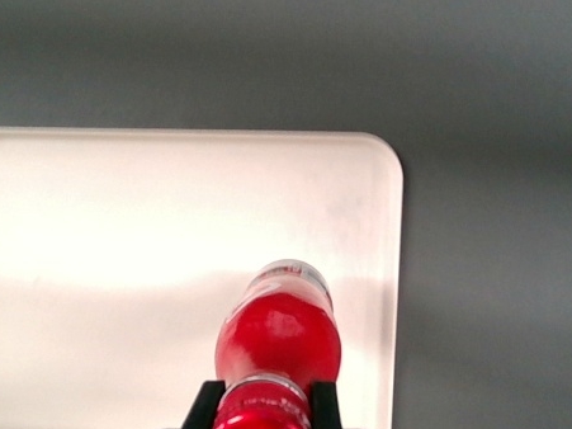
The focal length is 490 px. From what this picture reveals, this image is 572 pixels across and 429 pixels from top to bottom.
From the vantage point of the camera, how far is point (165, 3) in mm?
406

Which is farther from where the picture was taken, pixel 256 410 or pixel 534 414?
pixel 534 414

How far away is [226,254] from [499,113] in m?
0.239

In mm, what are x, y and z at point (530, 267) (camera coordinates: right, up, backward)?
(188, -41, -370)

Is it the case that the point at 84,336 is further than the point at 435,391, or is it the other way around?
the point at 84,336

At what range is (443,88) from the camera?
1.255 ft

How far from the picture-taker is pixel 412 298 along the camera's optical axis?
378 millimetres

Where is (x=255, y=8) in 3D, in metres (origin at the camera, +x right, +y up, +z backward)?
(-0.024, 0.164, -0.399)

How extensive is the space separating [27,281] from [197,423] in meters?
0.346

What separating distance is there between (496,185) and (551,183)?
0.134 feet

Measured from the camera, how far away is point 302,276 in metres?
0.234

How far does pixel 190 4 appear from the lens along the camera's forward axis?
40.4 cm

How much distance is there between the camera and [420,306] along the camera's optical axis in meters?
0.377

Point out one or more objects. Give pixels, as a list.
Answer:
- coke bottle (272, 375)

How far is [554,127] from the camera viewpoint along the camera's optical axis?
373mm

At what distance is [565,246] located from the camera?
368mm

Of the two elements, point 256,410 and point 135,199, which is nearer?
point 256,410

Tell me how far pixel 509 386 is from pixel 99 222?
0.352 metres
